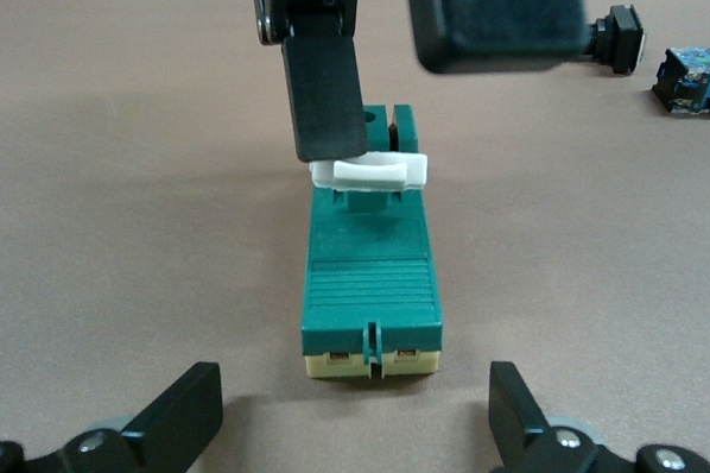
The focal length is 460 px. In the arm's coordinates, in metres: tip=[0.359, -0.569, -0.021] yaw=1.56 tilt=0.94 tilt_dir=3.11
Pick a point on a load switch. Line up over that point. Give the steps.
Load switch: at (372, 279)
Spot straight below the gripper: (354, 387)
Gap right in the picture ≈ 0.006 m
Gap up in the picture ≈ 0.014 m
Picture right, in the arm's axes = (cos(yaw), sin(yaw)) = (cos(1.56), sin(1.56)) = (0.011, 1.000)
Picture up, in the arm's axes = (-sin(yaw), cos(yaw)) = (-1.000, 0.011)
Move = gap right × picture right + gap up × picture up = 0.006 × (0.011, 1.000) + 0.014 × (-1.000, 0.011) = (-0.014, 0.006) m
Target = tip + move = (0.359, -0.569) + (-0.014, 0.006) = (0.345, -0.563) m
Length of the move = √((-0.014)² + 0.006²) = 0.015 m
Lined up before moving (within 0.02 m)? 0.015 < 0.02, so yes
